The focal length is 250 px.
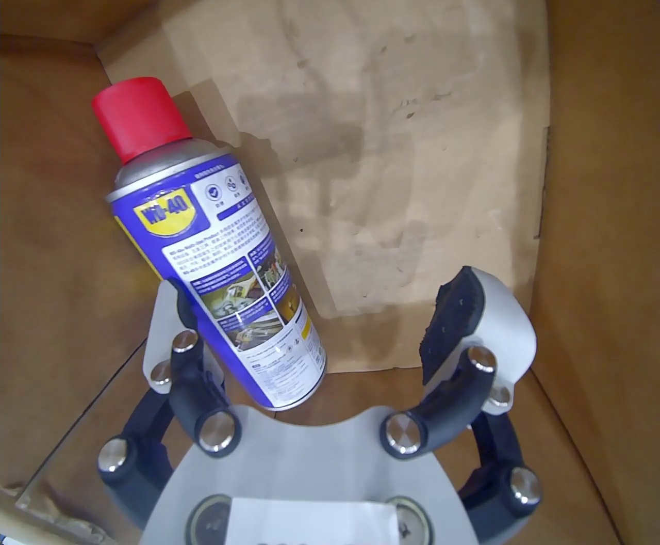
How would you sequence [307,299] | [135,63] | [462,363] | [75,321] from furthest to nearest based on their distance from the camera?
[307,299] → [135,63] → [75,321] → [462,363]

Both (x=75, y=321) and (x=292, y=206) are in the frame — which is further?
(x=292, y=206)

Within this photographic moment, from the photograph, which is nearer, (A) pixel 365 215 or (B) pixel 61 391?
(B) pixel 61 391

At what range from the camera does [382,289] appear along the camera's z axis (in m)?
0.179

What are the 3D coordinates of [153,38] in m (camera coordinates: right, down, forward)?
(-0.086, -0.117, 0.115)

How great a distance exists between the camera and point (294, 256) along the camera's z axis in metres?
0.174

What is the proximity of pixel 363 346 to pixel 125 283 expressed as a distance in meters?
0.175

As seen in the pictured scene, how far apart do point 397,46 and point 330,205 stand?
0.277 feet

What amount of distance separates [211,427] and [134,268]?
10.7cm

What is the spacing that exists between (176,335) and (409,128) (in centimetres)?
14.1

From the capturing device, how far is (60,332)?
0.298ft

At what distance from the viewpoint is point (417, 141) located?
4.97 inches

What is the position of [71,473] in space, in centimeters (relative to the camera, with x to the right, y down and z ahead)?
(-9.4, 7.8, 8.2)

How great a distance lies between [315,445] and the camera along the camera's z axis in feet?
0.184

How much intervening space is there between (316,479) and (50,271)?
122 millimetres

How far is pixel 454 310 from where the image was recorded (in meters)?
0.086

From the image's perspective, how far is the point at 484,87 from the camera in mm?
109

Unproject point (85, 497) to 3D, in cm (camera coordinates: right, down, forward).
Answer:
(-9.1, 9.0, 8.3)

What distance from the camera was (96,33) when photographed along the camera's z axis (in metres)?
0.109

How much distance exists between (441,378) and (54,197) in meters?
0.164

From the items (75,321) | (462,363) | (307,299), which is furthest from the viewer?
(307,299)

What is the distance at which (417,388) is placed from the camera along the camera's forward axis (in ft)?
0.668
